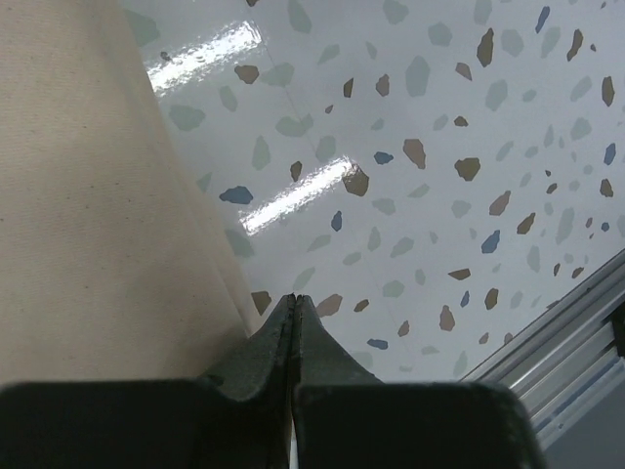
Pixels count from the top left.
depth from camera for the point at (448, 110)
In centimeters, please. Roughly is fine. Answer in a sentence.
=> Along the camera's viewing axis, the point at (448, 110) is 22 centimeters out.
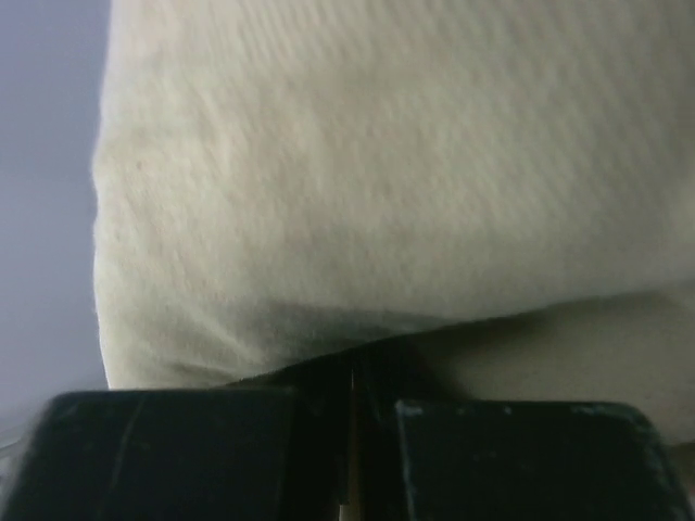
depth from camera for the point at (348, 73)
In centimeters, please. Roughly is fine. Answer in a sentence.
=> Along the camera's viewing axis, the point at (348, 73) is 7 centimeters out.
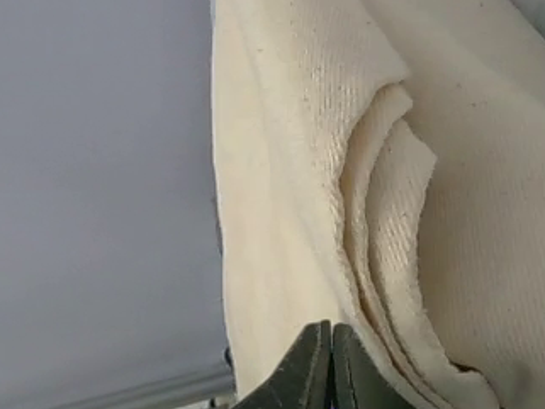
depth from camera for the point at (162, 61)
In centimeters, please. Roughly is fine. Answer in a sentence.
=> Along the camera's viewing axis, the point at (162, 61) is 65 centimeters out.
